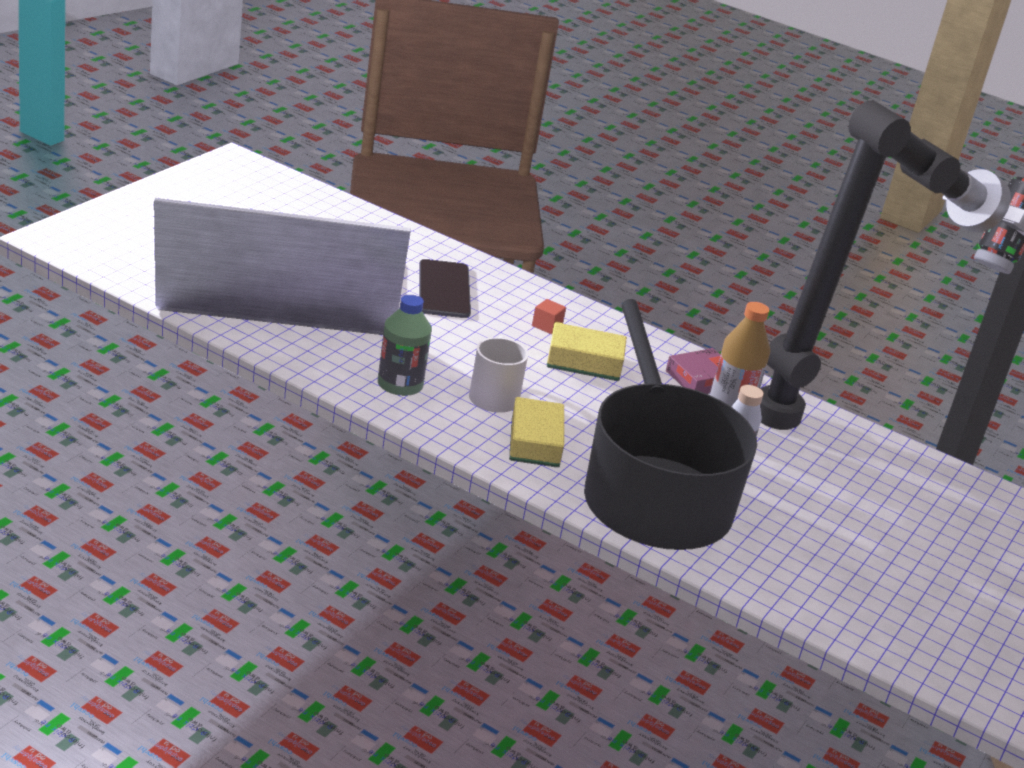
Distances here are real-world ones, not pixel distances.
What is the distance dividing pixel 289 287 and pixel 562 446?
0.454 meters

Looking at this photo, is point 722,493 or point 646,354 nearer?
point 722,493

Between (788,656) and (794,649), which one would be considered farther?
(788,656)

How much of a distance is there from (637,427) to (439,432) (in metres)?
0.258

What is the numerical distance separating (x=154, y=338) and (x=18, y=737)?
1327mm

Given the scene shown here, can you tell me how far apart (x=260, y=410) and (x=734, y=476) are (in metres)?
1.925

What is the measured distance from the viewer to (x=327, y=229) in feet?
6.916

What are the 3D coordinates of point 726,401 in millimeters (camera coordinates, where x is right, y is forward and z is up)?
(288, 2147, -24)

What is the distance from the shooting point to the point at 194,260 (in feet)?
7.077

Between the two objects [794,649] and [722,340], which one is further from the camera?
[722,340]

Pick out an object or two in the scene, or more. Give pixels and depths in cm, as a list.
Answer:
- laptop (277,266): 216.5 cm
- box (694,369): 227.4 cm

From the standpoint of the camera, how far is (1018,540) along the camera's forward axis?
2086mm

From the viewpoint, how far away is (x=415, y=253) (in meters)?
2.496

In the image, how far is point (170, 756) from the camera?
2.732m

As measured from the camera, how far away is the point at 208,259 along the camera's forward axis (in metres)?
2.155

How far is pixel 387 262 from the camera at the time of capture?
215.6 cm

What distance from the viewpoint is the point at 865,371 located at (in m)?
4.240

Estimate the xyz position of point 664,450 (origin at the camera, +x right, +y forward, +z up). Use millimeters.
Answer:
(201, 2104, -88)
